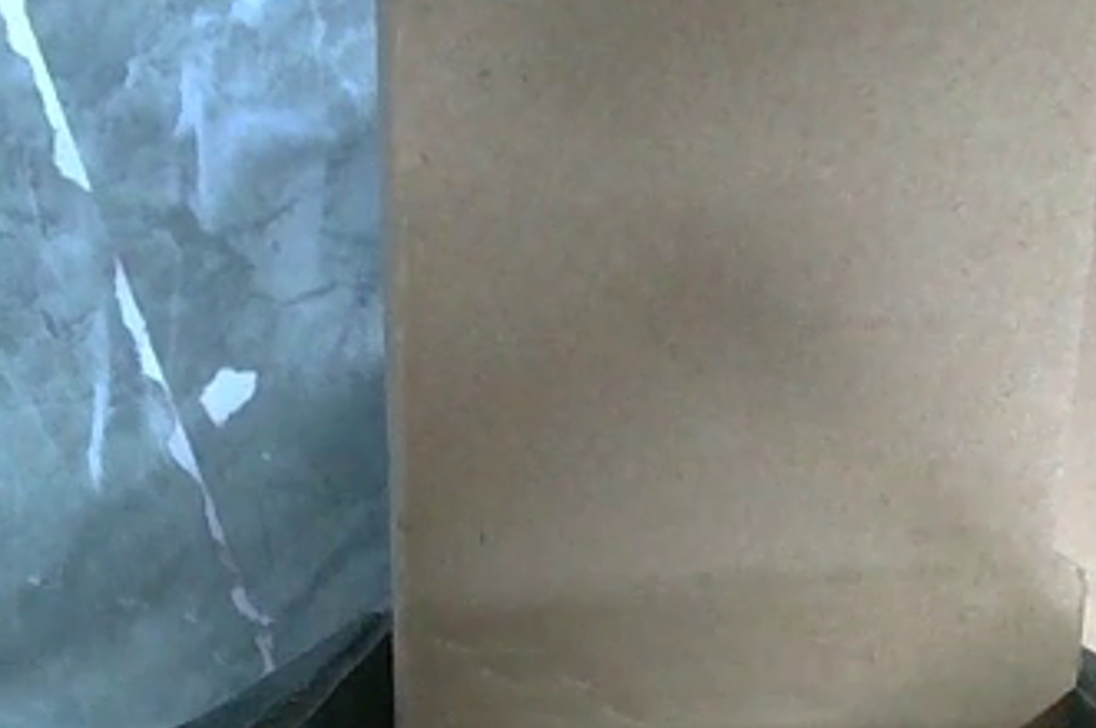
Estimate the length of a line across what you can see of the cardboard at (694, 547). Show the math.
Real size ~ 5.7 cm
Endpoints: (395, 547), (1051, 547)
Size in pixels = 1051 - 395 = 656 px
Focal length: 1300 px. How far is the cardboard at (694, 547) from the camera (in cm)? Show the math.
Depth = focal length * real size / size in pixels = 1300 * 5.7 / 656 = 11.3 cm
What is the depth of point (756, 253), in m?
0.11
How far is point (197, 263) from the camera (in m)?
0.18
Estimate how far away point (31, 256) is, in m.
0.17
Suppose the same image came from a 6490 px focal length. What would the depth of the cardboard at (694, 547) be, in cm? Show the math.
Depth = focal length * real size / size in pixels = 6490 * 5.7 / 656 = 56.4 cm
